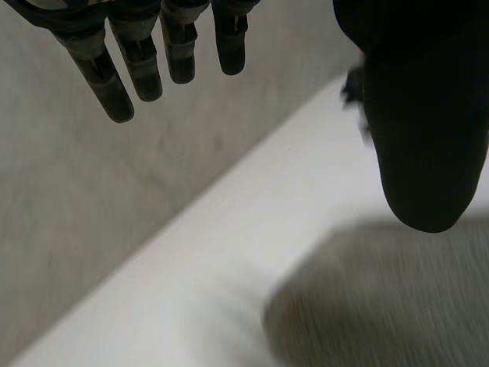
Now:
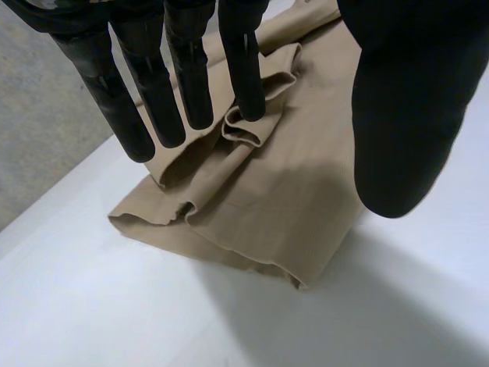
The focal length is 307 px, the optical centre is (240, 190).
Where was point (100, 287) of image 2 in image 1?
out of view
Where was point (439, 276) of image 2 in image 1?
out of view
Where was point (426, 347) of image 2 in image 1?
out of view
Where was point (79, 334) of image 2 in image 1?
out of view
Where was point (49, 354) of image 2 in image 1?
out of view
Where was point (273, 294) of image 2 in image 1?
out of view
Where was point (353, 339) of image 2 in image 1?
out of view
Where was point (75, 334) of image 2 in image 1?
out of view
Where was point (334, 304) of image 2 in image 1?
out of view
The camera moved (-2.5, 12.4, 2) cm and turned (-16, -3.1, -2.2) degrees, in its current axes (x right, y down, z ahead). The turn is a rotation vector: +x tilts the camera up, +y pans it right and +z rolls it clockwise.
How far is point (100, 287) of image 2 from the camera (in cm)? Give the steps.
Match in image 1: out of view, so can't triangulate
Depth by eye ≈ 31.8 cm
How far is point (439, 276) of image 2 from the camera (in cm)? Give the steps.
Match in image 1: out of view, so can't triangulate
Depth by eye ≈ 19.8 cm
